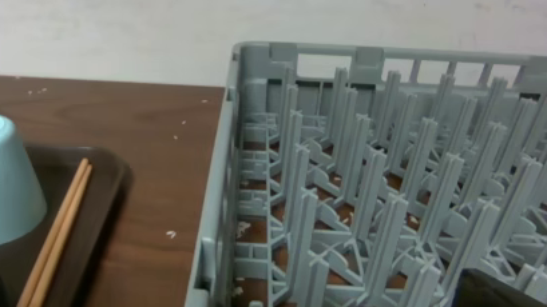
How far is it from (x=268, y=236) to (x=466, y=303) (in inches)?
10.00

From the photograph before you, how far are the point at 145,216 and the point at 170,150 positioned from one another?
0.110 metres

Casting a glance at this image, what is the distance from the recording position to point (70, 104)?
0.526m

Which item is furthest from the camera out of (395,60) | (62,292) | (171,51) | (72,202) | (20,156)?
(171,51)

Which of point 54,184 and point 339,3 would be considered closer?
point 54,184

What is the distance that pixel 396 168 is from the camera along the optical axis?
44.9 centimetres

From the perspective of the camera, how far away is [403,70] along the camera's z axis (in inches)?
20.98

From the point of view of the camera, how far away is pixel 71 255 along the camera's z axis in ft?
1.004

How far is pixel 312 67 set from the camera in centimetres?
51.8

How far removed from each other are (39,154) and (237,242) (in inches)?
9.15

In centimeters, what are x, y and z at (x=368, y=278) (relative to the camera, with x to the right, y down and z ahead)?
(6.2, 8.3, 29.5)

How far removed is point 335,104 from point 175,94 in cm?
22.3

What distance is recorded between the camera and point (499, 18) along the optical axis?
0.563m

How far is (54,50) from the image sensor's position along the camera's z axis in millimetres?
575

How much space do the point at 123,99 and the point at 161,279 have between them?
1.031 feet

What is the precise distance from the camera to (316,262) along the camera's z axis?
21.5 centimetres

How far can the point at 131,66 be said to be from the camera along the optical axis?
589mm

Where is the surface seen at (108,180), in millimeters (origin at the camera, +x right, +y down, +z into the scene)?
(-153, 26, 390)

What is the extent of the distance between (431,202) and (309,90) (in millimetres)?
203

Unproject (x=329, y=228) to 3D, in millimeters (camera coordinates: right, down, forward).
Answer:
(45, 62, 361)

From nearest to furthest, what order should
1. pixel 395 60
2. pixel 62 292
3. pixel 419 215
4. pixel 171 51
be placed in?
pixel 62 292 < pixel 419 215 < pixel 395 60 < pixel 171 51

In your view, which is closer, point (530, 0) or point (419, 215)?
point (419, 215)

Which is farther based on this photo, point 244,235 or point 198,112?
point 198,112
